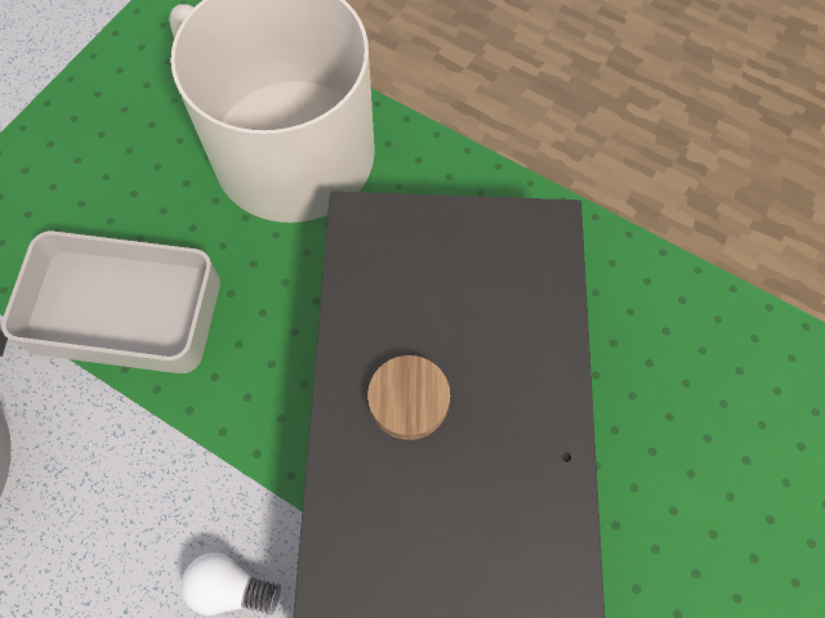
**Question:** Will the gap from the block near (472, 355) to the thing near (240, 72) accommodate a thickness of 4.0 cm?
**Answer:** Nope

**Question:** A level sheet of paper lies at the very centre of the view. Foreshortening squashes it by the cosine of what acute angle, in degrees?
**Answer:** 22°

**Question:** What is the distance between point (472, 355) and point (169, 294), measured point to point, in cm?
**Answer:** 17.3 cm

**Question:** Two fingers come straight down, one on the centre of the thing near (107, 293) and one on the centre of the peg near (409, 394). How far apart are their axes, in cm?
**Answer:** 16.5 cm

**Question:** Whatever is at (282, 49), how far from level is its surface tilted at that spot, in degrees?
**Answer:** 90°

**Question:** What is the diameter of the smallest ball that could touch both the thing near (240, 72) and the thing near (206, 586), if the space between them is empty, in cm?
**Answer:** 17.8 cm

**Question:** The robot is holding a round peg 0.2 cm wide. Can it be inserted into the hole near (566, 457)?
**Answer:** Yep

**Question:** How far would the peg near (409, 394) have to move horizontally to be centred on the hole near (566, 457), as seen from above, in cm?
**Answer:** 7.0 cm

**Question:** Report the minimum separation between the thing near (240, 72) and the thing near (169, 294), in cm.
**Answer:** 3.9 cm

